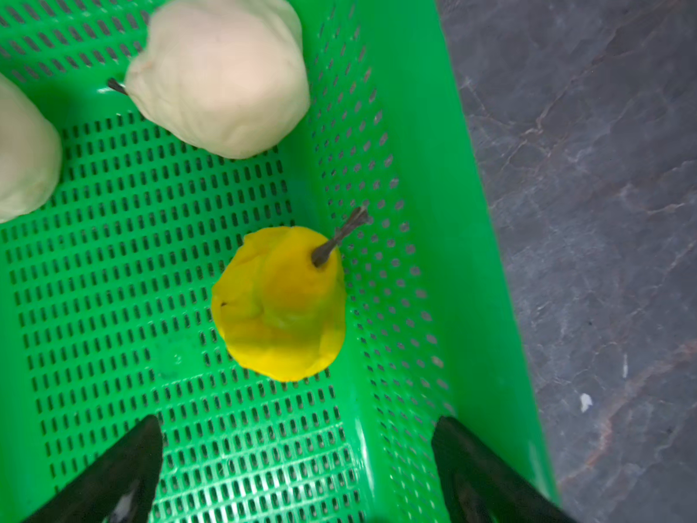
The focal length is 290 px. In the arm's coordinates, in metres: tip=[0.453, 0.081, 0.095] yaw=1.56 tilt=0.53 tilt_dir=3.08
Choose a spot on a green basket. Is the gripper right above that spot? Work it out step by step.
Green basket: at (59, 333)
Going straight down, the gripper lands at: (304, 383)
Error right in the image ~ -0.142 m
Error up in the image ~ 0.017 m
Image right, in the arm's axes = (cos(yaw), sin(yaw)) = (cos(1.56), sin(1.56)) = (0.011, 1.000)
Image up, in the arm's axes = (-sin(yaw), cos(yaw)) = (-1.000, 0.011)
Move = error right * image right + error up * image up = -0.142 * (0.011, 1.000) + 0.017 * (-1.000, 0.011) = (-0.019, -0.142) m
New position = tip + move = (0.453, 0.081) + (-0.019, -0.142) = (0.434, -0.061) m
Distance to move = sqrt((-0.019)**2 + (-0.142)**2) = 0.143 m
Lined up (within 0.02 m)? 0.143 >= 0.02, so no
